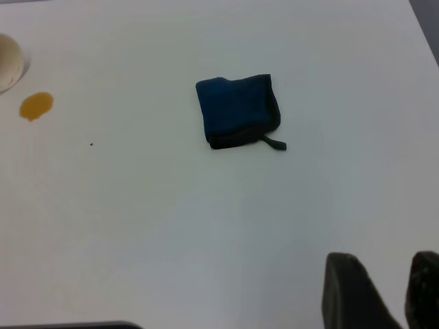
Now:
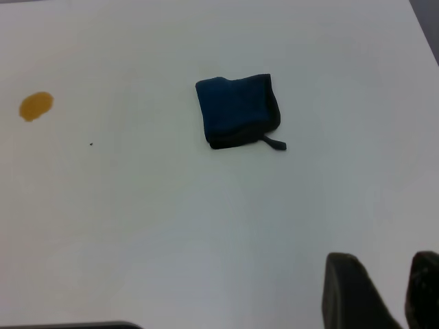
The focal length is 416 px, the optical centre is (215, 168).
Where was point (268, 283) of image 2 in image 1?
[268, 283]
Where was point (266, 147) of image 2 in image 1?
[266, 147]
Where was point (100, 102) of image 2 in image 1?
[100, 102]
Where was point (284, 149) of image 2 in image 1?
[284, 149]
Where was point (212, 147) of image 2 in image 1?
[212, 147]
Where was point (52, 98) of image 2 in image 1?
[53, 98]
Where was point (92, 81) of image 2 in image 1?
[93, 81]
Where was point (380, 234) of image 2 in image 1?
[380, 233]
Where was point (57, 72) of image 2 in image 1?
[57, 73]
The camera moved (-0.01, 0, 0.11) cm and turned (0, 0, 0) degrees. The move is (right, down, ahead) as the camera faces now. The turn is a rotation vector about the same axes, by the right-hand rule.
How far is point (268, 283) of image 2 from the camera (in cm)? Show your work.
Match in image 1: (268, 283)
Lens distortion: small
Without the rotation = (268, 283) rotated by (0, 0, 0) degrees = (268, 283)
Disparity in x = 268 − 268 = 0 px, too small to triangulate
Estimated depth ≈ 46.8 cm
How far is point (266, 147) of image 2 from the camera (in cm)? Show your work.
Match in image 1: (266, 147)
Lens distortion: small
Without the rotation = (266, 147) rotated by (0, 0, 0) degrees = (266, 147)
Disparity in x = 266 − 266 = 0 px, too small to triangulate
Estimated depth ≈ 56.3 cm
